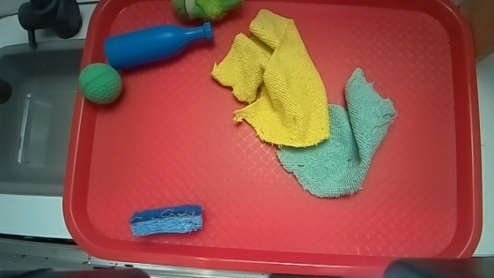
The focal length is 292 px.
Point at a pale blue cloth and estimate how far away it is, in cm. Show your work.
Position in the image: (345, 147)
Opposite edges: (303, 186), (385, 100)
Size in pixels = √((385 − 303)² + (186 − 100)²) = 119 px
Actual size ≈ 12.3 cm
Distance from the camera = focal length × actual size ÷ size in pixels = 292 × 12.3 ÷ 119 = 30.2 cm
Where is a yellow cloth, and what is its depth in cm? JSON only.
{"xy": [283, 77], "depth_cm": 27.9}
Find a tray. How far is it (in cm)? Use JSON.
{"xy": [167, 160], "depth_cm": 30.5}
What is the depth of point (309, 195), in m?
0.297
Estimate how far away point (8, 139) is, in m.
0.340
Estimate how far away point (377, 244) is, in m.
0.292
